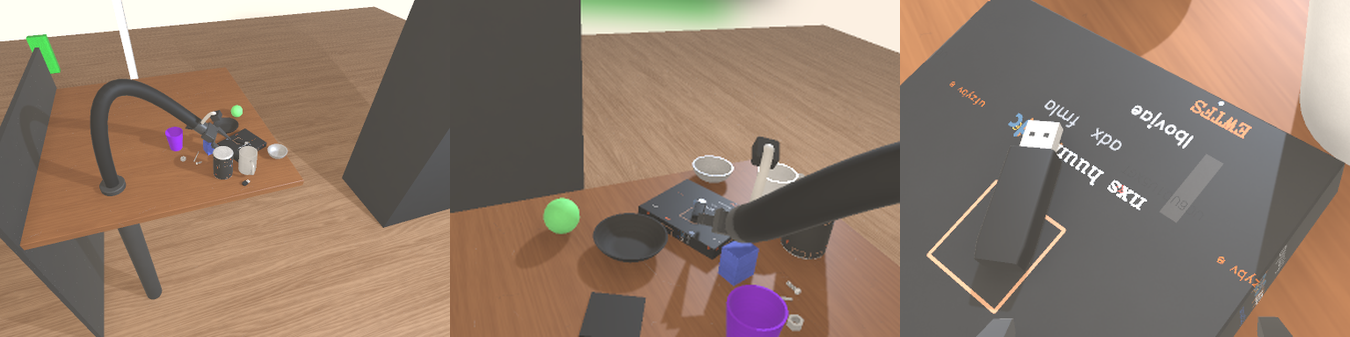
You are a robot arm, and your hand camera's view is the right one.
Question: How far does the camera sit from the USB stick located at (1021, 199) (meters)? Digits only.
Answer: 0.18

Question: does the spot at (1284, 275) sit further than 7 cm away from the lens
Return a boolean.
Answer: true

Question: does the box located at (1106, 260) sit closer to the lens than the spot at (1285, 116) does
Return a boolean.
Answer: true

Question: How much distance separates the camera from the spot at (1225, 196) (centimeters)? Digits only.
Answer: 17

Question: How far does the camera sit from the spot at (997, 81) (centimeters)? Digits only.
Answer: 22

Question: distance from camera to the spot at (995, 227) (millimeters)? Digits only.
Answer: 175

